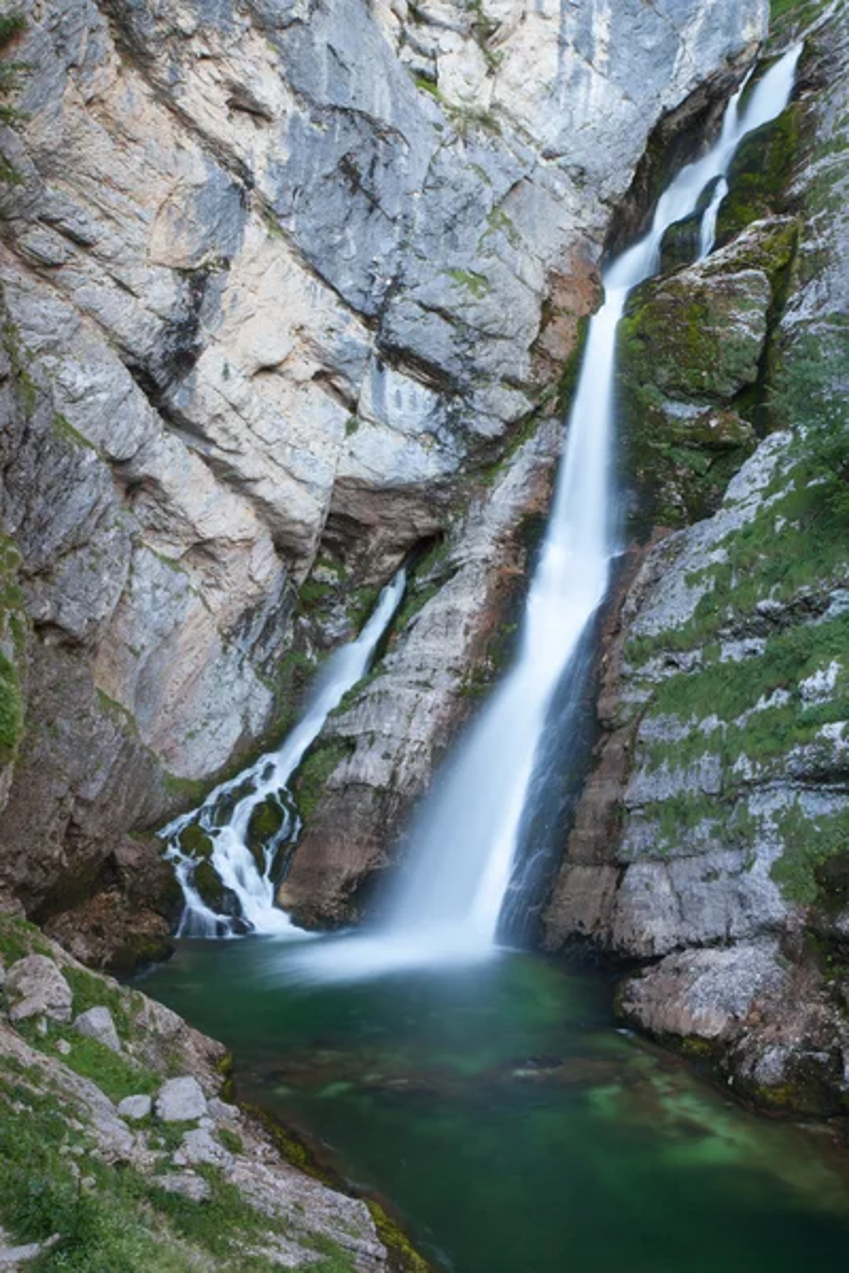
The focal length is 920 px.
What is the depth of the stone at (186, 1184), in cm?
583.6
